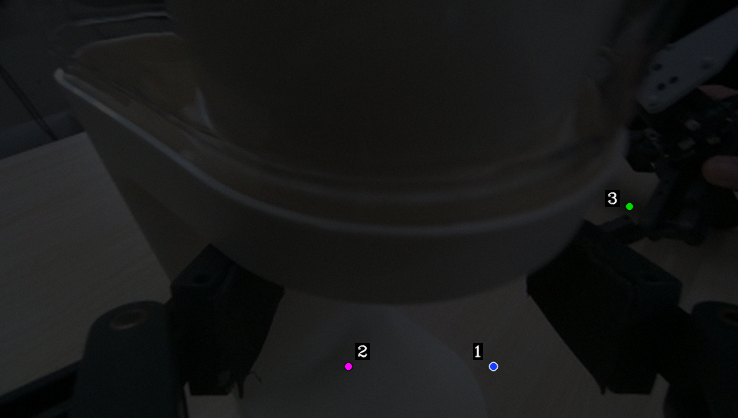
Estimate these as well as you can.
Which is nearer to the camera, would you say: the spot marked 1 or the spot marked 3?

The spot marked 1

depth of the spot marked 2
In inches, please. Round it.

9 inches

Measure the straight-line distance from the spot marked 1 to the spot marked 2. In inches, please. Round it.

3 inches

